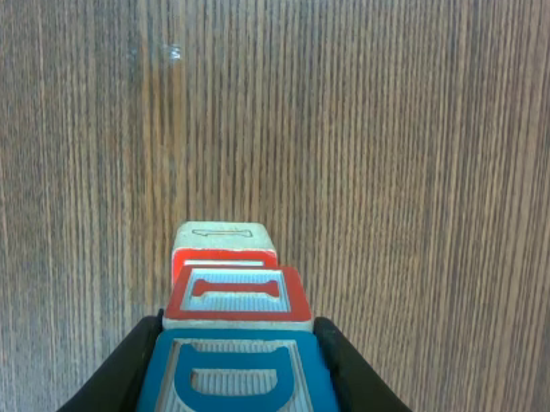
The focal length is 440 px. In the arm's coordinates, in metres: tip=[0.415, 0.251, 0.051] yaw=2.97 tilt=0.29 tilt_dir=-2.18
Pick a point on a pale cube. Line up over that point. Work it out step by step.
Pale cube: pixel (223, 234)
Where the gripper would land: (219, 250)
Gap right in the image ≈ 0.000 m
Gap up in the image ≈ 0.010 m
Image right, in the arm's axes = (cos(yaw), sin(yaw)) = (cos(2.97), sin(2.97)) = (-0.985, 0.171)
Image up, in the arm's axes = (-sin(yaw), cos(yaw)) = (-0.171, -0.985)
Move = gap right × image right + gap up × image up = 0.000 × (-0.985, 0.171) + 0.010 × (-0.171, -0.985) = (-0.002, -0.010) m
New position = tip + move = (0.415, 0.251) + (-0.002, -0.010) = (0.413, 0.241) m
Distance to move = √((-0.002)² + (-0.010)²) = 0.010 m
Lined up before the move (within 0.02 m)? 0.010 < 0.02, so yes
